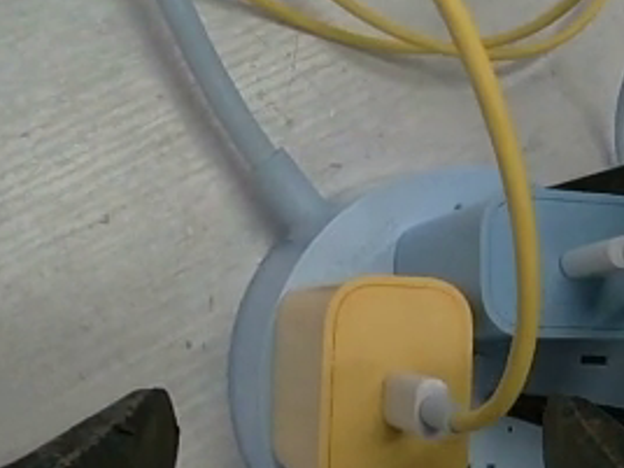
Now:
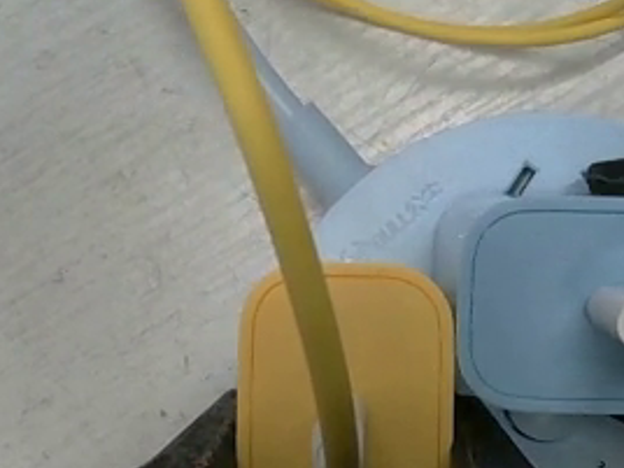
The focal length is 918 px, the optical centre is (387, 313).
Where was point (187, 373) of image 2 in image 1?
[212, 310]
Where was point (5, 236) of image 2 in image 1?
[59, 177]
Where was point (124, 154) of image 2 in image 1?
[171, 118]
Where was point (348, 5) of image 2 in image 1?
[364, 22]
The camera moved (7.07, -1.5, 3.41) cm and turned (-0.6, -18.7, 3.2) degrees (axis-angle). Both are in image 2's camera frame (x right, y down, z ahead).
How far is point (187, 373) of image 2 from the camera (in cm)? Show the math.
Same point in image 1: (212, 310)
Lens distortion: small
Corrected for the turn = (212, 310) rotated by (0.6, 18.7, -3.2) degrees = (514, 302)
Parallax in x = 514 − 187 = 327 px
Pixels from centre = 514 − 387 = 127 px
Depth = (focal length × move right − pixels from centre × move ahead) ÷ parallax = (918 × 7.07 − 127 × 3.41) ÷ 327 = (6490.26 − 433.07) ÷ 327 = 6057.19 ÷ 327 = 18.5 cm
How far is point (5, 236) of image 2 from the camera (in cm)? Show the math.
Same point in image 1: (59, 177)
Lens distortion: small
Corrected for the turn = (59, 177) rotated by (0.6, 18.7, -3.2) degrees = (364, 185)
Parallax in x = 364 − 5 = 359 px
Pixels from centre = 364 − 387 = -23 px
Depth = (focal length × move right − pixels from centre × move ahead) ÷ parallax = (918 × 7.07 − (-23) × 3.41) ÷ 359 = (6490.26 − (-78.43)) ÷ 359 = 6568.69 ÷ 359 = 18.3 cm
